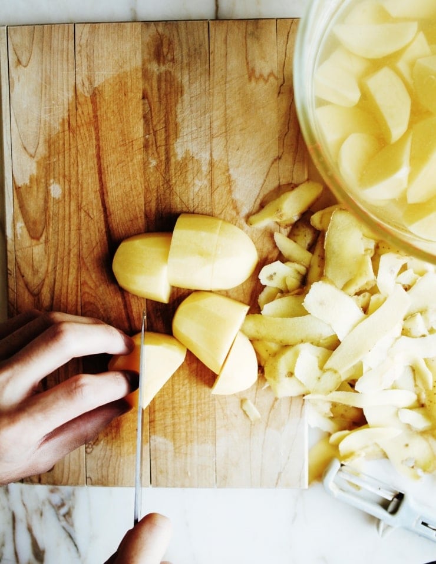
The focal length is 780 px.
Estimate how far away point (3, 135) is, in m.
0.475
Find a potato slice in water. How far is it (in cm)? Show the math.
Position in the image: (375, 37)
Opposite edges: (338, 39), (414, 36)
Size in pixels = sqrt((414 - 338)**2 + (39 - 36)**2) = 76 px
Actual size ~ 3.8 cm
Depth = focal length * actual size / size in pixels = 780 * 3.8 / 76 = 39.0 cm
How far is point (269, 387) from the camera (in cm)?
48.2
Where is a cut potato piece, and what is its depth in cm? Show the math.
Position in the image: (209, 254)
Opposite edges: (170, 248), (256, 261)
Size in pixels = sqrt((256 - 170)**2 + (261 - 248)**2) = 87 px
Actual size ~ 5.1 cm
Depth = focal length * actual size / size in pixels = 780 * 5.1 / 87 = 45.7 cm
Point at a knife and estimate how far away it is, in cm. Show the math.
Position in the image: (140, 430)
Opposite edges: (135, 523), (144, 309)
Size in pixels = sqrt((144 - 135)**2 + (523 - 309)**2) = 214 px
Actual size ~ 12.2 cm
Depth = focal length * actual size / size in pixels = 780 * 12.2 / 214 = 44.5 cm
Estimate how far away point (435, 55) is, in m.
0.383
